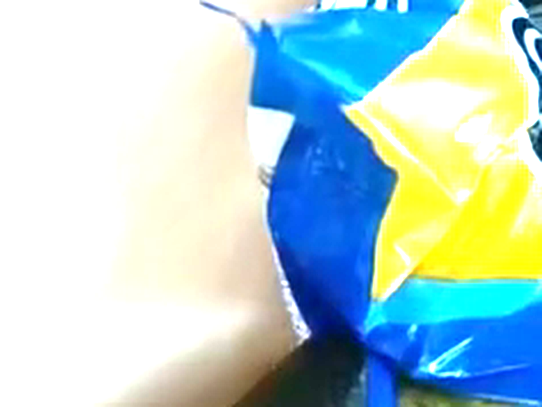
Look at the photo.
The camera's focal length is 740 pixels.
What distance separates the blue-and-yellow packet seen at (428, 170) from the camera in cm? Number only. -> 7.7
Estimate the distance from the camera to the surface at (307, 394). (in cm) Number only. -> 7.5
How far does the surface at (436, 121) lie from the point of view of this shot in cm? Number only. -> 7.8
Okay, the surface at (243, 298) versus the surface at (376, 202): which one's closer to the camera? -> surface at (376, 202)
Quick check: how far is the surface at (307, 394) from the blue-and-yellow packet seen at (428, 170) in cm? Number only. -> 2.6
